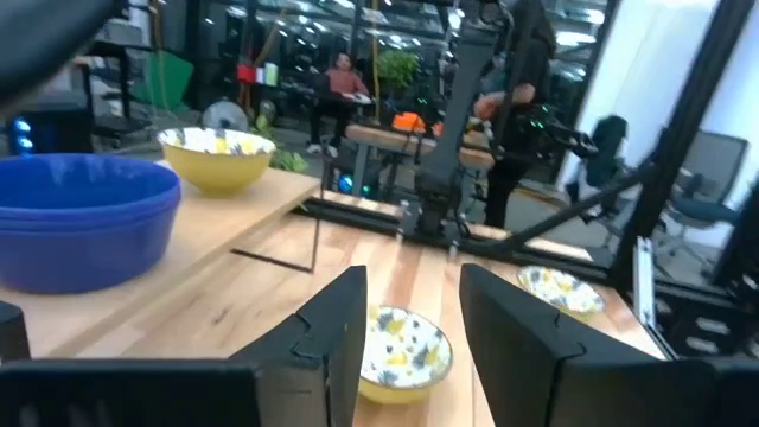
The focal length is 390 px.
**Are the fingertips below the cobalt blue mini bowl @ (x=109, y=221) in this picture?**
Yes.

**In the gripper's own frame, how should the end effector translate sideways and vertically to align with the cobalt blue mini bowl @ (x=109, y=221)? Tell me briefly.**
It's 16.9 centimetres to the left and 2.2 centimetres down.

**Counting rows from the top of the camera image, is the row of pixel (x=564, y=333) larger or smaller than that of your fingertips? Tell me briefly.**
The row number is larger for pixel (x=564, y=333).

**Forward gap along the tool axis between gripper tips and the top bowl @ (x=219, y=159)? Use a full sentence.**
Counting only the direction the gripper points, the top bowl @ (x=219, y=159) is ahead of the jaw tips by 28.0 centimetres.

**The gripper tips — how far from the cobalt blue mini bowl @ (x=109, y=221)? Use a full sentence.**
The straight-line distance between the gripper tips and the cobalt blue mini bowl @ (x=109, y=221) is 20.3 centimetres.

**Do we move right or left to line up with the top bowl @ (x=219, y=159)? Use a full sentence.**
For alignment with the top bowl @ (x=219, y=159), the direction of travel is left.

